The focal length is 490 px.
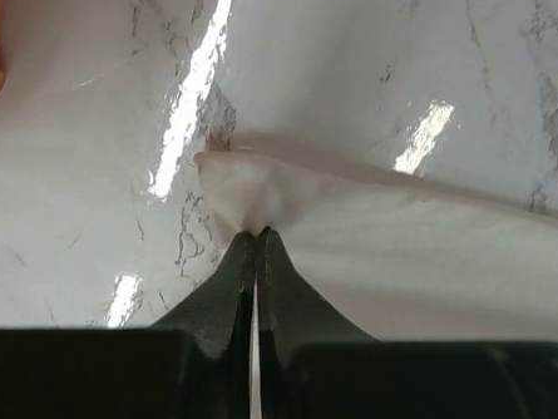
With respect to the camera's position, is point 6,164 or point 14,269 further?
point 14,269

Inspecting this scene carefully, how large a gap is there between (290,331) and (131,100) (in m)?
0.09

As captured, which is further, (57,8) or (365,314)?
(365,314)

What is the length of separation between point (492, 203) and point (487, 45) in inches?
1.81

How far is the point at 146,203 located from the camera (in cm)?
15.8

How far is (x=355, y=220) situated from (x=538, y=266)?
58 millimetres

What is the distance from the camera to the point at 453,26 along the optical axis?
0.405 feet

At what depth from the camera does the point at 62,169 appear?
154mm

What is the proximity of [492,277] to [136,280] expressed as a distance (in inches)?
4.67

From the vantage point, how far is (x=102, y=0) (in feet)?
0.42

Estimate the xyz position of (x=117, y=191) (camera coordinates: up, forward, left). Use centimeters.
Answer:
(0.6, 15.6, 5.2)

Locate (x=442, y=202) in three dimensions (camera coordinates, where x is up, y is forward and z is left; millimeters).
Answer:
(2, 146, -48)

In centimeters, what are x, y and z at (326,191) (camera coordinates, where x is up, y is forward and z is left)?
(0.6, 14.8, -1.4)

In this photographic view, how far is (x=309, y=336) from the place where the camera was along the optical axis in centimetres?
7.6

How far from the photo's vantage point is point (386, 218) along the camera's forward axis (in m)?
0.15

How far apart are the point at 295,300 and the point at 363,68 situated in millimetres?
69

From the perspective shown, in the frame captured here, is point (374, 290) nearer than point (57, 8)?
No

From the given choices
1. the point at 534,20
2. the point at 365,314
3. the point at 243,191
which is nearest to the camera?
the point at 534,20

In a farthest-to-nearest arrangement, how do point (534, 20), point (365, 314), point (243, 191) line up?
point (365, 314) → point (243, 191) → point (534, 20)

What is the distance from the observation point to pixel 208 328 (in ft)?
0.26

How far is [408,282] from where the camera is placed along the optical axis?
0.531 ft

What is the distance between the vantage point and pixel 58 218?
0.16 metres

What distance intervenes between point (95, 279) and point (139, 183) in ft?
0.15
